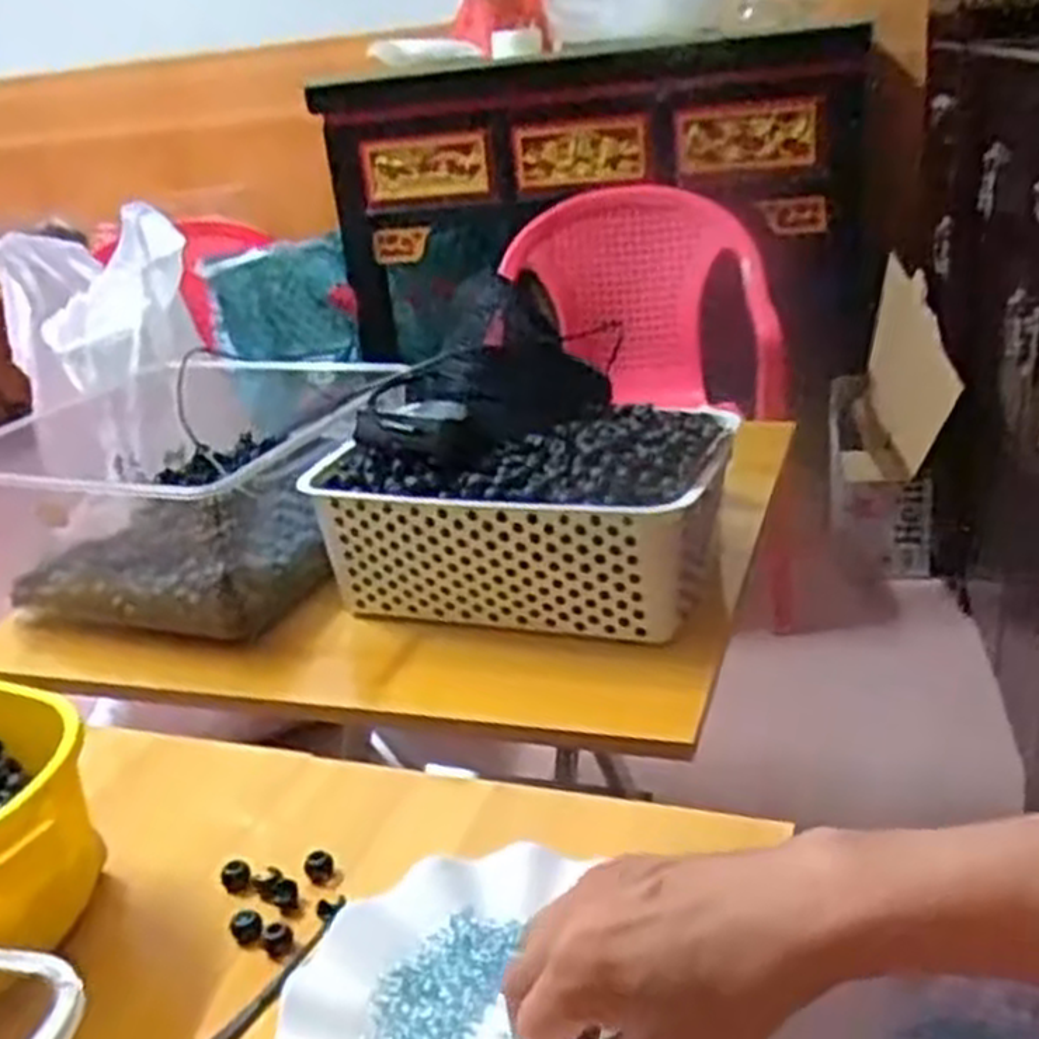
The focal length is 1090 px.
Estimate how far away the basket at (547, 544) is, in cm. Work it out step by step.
Endpoints: (296, 485), (724, 485)
Physical span ≈ 33.2 cm
Span in the image = 724 − 296 = 428 px
Depth = focal length × physical span ÷ span in the image = 1090 × 33.2 ÷ 428 = 84.6 cm
